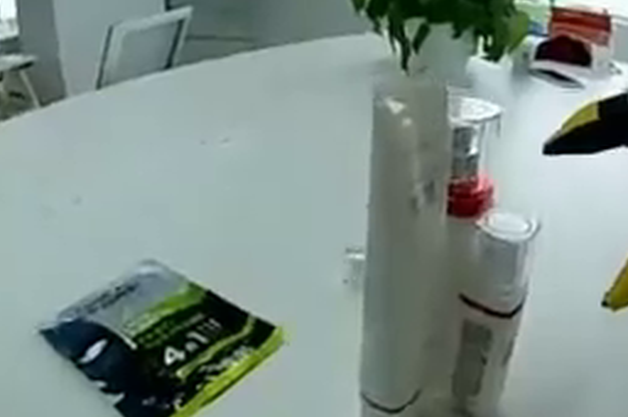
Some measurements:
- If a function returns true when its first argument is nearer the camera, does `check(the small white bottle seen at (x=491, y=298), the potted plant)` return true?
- Yes
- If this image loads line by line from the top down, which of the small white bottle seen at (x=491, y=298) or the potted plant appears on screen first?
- The potted plant
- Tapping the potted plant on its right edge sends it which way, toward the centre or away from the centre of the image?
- Toward the centre
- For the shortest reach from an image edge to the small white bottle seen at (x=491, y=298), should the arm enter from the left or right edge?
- Right
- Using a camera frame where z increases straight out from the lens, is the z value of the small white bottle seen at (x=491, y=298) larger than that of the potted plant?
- No
